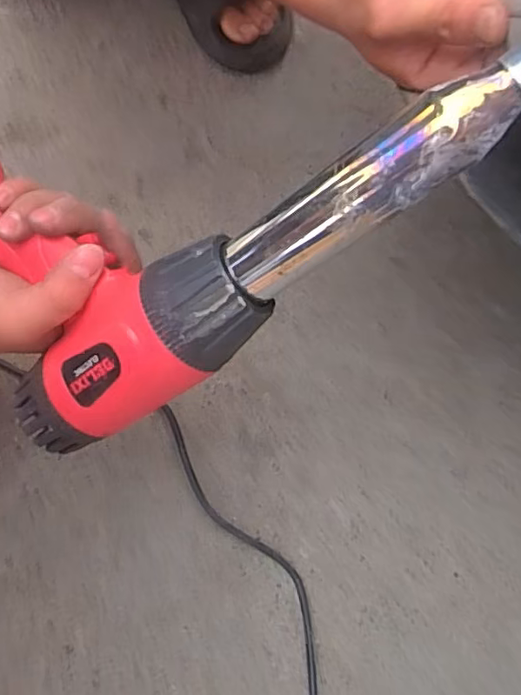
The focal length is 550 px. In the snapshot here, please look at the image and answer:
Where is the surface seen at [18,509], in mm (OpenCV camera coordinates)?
(-210, 138, 445)

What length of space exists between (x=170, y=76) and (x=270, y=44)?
0.366ft

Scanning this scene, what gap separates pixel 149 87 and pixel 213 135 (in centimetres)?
9.5

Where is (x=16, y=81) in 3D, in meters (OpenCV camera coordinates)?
(-0.272, -0.294, 0.563)

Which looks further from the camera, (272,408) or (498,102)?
(272,408)

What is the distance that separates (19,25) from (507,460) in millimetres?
680

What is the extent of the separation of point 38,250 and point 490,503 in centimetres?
43.8

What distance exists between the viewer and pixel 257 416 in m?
0.510

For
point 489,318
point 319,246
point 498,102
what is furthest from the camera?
point 489,318

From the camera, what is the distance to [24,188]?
0.916ft

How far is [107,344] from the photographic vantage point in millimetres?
253

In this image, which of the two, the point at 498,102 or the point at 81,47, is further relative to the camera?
the point at 81,47

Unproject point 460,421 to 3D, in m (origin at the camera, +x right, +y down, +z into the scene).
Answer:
(0.173, 0.066, 0.535)

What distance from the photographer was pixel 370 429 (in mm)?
521

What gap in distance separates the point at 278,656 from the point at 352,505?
137 mm

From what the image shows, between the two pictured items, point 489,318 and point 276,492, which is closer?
point 276,492

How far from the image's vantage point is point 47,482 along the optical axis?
0.457m

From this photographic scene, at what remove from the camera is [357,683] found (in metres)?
0.463

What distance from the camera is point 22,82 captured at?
56.4 centimetres

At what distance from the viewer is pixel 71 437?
0.946ft

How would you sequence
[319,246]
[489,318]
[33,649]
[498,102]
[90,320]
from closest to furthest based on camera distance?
[498,102] < [319,246] < [90,320] < [33,649] < [489,318]

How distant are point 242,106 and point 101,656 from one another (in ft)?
1.785

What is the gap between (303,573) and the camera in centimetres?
48.0
